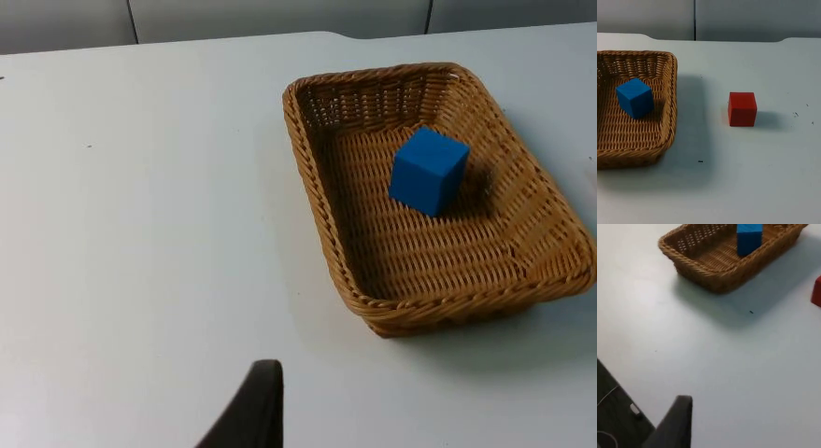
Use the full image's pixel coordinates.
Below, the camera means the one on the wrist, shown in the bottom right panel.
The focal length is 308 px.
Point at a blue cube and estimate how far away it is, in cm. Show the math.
Pixel: (750, 236)
Opposite edges: (737, 237), (761, 237)
Size in the image = 761 - 737 = 24 px
Real size: about 4.9 cm
Distance = focal length * real size / size in the image = 308 * 4.9 / 24 = 62.9 cm
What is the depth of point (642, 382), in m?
0.475
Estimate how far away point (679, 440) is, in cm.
8.4
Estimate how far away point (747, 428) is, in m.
0.409
